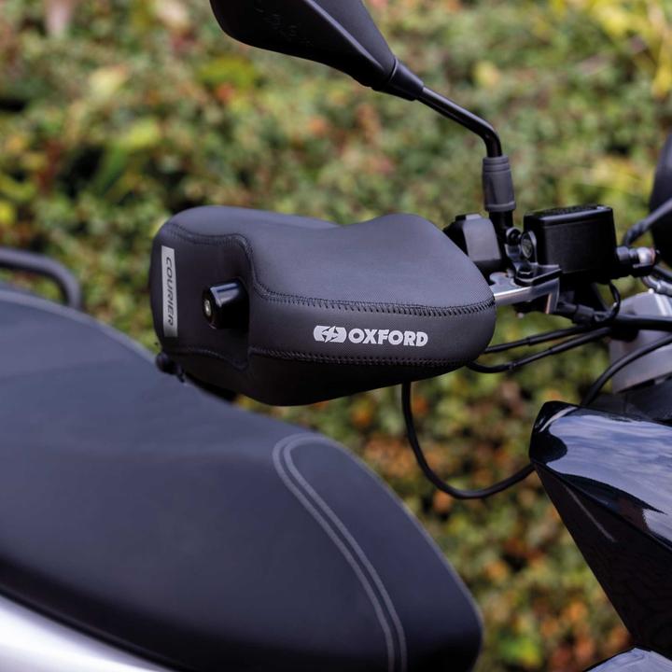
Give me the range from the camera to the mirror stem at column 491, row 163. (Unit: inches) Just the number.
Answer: 49.6
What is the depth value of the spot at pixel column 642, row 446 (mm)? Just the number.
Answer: 1144
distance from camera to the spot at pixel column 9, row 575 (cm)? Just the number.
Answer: 141.0
